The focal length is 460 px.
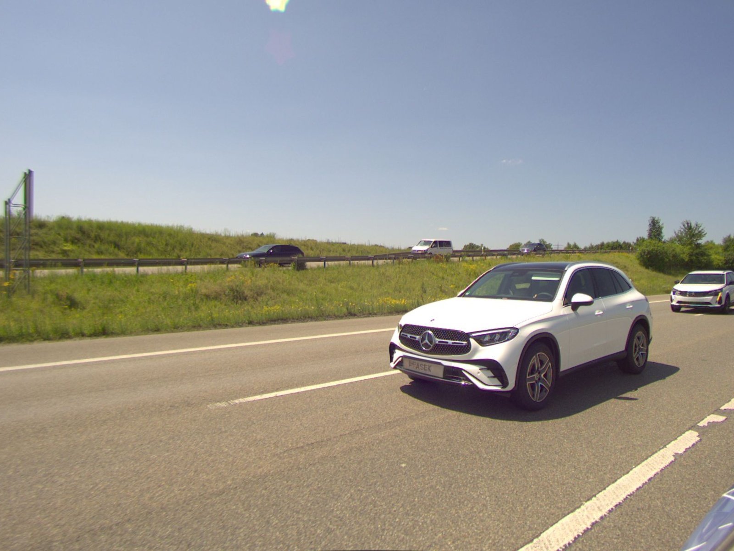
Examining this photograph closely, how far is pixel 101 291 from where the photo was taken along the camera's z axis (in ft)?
52.6

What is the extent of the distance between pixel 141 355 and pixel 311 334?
149 inches

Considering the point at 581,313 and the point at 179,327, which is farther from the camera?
the point at 179,327

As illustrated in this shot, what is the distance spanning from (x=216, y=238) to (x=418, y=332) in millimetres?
33140

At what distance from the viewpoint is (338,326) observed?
12.4 m

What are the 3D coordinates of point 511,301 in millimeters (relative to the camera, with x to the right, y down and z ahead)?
(1795, 317, 5641)

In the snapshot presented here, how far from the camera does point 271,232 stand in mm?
40992

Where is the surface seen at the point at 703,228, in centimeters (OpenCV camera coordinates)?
(5062, -680, 6788)

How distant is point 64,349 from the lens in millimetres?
8778

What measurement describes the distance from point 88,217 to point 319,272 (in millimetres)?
17911

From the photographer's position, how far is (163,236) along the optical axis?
32.5 metres

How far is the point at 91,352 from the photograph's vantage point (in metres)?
8.41

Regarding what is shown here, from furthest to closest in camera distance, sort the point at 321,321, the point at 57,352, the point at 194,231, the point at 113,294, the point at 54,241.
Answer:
the point at 194,231
the point at 54,241
the point at 113,294
the point at 321,321
the point at 57,352

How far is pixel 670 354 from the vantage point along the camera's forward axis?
824cm

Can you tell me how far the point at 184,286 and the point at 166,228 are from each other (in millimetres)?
17592

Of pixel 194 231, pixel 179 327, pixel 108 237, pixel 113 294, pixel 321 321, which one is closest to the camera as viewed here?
pixel 179 327

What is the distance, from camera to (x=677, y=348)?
8.93m

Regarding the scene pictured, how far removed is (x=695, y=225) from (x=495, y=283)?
256 ft

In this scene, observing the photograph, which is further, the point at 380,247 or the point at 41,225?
the point at 380,247

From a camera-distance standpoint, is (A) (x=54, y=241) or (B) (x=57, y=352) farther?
(A) (x=54, y=241)

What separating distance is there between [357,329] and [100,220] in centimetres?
2644

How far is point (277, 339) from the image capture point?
1013 centimetres

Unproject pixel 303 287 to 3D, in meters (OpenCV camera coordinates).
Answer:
(-2.94, 0.53, 21.25)
